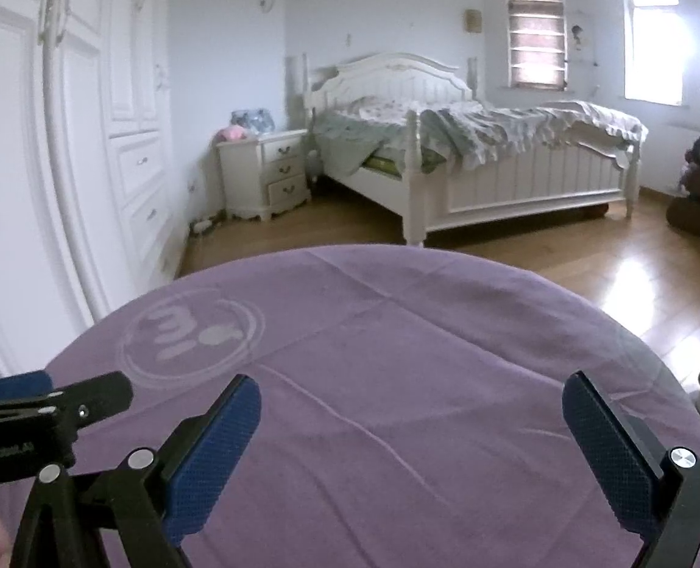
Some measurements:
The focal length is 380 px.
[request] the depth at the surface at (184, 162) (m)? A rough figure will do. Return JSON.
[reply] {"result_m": 2.3}
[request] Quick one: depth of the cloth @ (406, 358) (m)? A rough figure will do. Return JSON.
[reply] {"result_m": 0.3}
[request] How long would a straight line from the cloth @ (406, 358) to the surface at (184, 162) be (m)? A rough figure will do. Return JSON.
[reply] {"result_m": 2.5}
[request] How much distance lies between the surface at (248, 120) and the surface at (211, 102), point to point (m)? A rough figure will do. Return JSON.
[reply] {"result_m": 0.4}
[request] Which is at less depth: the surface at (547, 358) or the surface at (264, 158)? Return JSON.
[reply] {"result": "surface at (547, 358)"}
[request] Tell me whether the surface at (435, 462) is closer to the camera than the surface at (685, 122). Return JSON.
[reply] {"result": true}
